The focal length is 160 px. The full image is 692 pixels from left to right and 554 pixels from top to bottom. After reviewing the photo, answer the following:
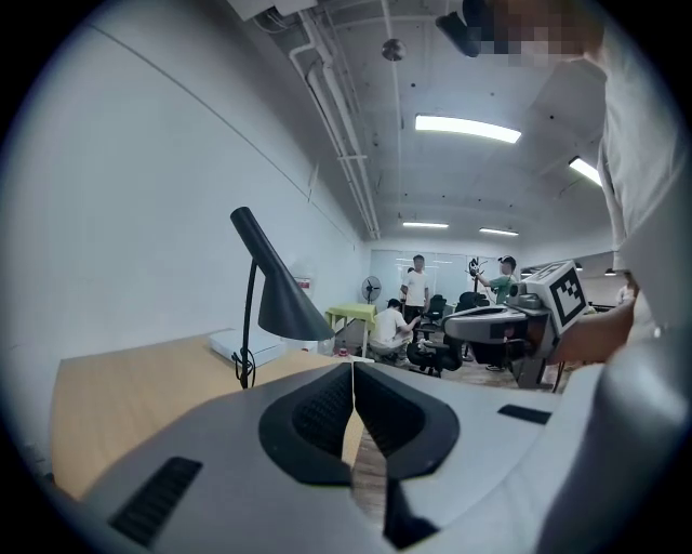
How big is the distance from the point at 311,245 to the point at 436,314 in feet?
12.765

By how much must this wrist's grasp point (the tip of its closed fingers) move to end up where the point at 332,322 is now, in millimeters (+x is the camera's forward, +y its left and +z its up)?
(2245, 260, -587)

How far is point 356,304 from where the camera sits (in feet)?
9.472

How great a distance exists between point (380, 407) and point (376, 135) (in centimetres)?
355.2

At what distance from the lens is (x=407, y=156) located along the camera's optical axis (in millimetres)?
2726

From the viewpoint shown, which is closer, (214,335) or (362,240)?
(214,335)

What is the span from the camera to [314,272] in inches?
65.33

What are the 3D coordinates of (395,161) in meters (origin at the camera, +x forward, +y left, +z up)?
(2.984, -0.983, 2.547)

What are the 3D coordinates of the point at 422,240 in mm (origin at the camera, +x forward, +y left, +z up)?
(4831, -2306, 1243)

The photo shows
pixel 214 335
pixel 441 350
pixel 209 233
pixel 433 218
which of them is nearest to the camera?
pixel 214 335

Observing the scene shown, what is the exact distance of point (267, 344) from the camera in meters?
0.683

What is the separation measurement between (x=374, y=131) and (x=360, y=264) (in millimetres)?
3490

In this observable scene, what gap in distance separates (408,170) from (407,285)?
2604 millimetres

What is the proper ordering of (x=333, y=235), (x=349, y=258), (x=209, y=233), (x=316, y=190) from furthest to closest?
(x=349, y=258) > (x=333, y=235) > (x=316, y=190) > (x=209, y=233)

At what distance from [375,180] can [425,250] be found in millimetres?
2657

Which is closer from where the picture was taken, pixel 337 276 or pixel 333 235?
pixel 333 235

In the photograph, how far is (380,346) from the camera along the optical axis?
6.962 feet

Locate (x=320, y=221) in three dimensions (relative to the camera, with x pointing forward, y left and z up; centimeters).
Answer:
(229.6, 42.5, 86.5)

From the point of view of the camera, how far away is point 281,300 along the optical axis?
279mm

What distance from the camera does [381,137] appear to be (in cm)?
239.3

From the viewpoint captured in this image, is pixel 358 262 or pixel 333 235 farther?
pixel 358 262

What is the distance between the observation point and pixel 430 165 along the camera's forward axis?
9.249 feet

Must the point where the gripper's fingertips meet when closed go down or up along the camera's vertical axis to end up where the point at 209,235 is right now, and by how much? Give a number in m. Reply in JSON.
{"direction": "up", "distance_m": 0.329}

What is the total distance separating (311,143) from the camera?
1780 millimetres

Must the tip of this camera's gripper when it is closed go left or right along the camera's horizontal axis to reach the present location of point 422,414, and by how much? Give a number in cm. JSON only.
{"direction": "right", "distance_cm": 2.1}

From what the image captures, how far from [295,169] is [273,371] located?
1.909 m

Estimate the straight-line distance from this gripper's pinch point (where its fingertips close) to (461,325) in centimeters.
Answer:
14.9
